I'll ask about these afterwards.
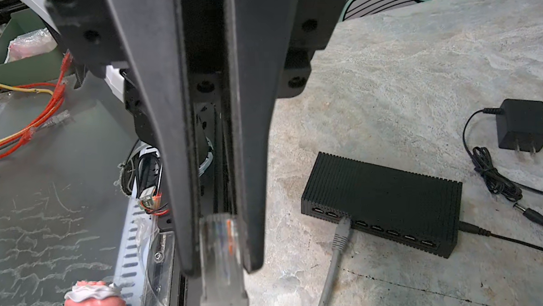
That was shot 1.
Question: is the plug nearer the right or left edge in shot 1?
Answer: Right.

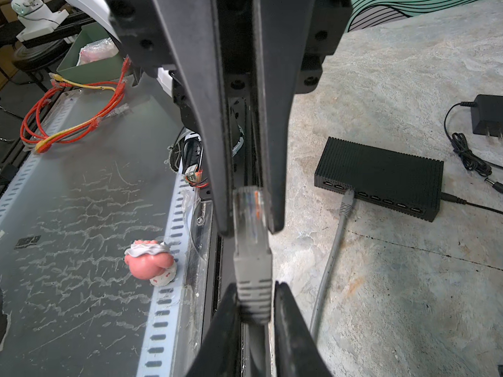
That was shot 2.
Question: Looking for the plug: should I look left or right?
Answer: Right.

